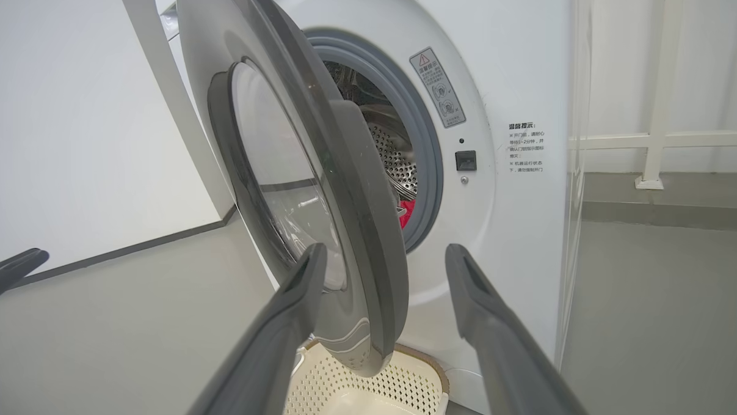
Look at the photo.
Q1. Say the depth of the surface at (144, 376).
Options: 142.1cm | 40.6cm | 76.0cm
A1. 76.0cm

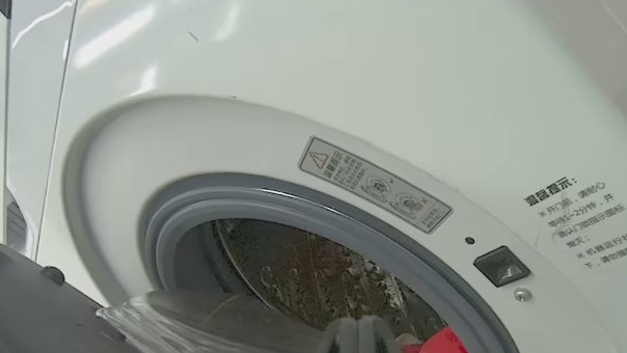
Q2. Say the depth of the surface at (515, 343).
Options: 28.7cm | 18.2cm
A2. 28.7cm

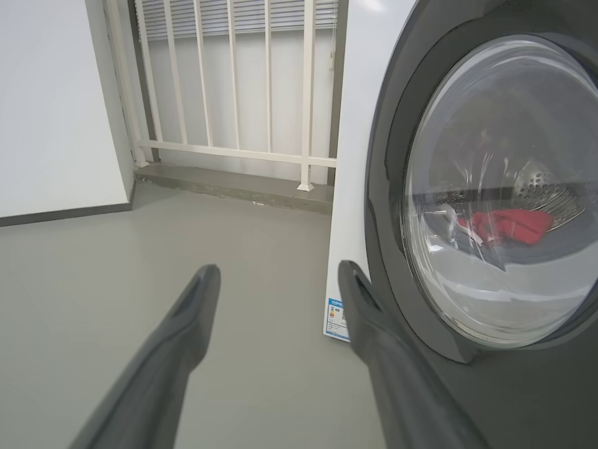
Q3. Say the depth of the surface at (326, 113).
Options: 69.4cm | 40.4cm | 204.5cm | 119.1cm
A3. 119.1cm

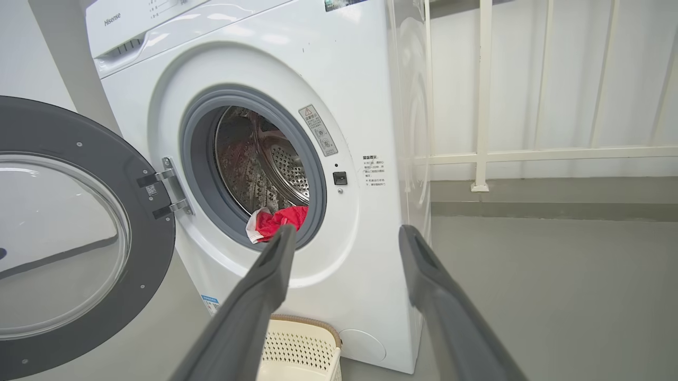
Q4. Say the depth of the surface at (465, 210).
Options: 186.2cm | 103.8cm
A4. 103.8cm

